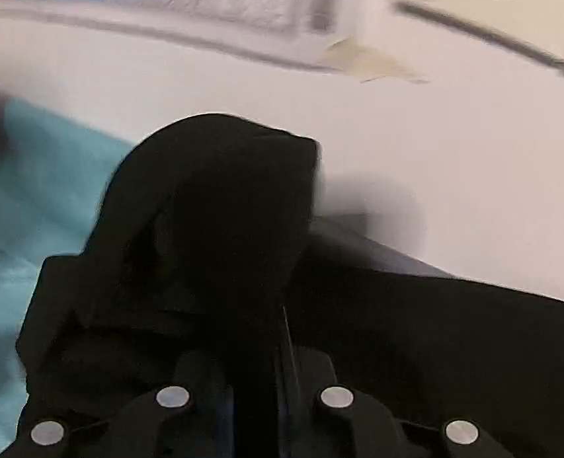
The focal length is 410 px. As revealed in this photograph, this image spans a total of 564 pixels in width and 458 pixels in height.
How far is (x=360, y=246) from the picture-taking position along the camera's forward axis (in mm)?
253

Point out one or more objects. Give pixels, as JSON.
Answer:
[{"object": "black garment", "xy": [447, 359]}]

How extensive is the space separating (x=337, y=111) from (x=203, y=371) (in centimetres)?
16.4

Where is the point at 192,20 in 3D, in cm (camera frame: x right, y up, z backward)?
(-5.0, 12.1, -21.2)

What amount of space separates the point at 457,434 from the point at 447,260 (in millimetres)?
181

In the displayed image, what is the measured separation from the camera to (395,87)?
19.2cm

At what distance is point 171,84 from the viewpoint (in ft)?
0.81

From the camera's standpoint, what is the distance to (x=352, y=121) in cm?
21.2

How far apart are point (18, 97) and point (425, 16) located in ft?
1.17

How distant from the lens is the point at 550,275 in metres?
0.21

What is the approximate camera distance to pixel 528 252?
0.681ft

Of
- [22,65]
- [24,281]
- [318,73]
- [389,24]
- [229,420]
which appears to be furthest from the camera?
[22,65]

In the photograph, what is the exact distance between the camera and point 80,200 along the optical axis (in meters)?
0.30

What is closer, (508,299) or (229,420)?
(229,420)

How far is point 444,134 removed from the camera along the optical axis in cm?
19.4

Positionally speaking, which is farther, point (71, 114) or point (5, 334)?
point (71, 114)

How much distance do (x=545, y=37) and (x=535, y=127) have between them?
0.05 m

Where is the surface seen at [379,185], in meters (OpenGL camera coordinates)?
(0.056, 0.024, -0.227)
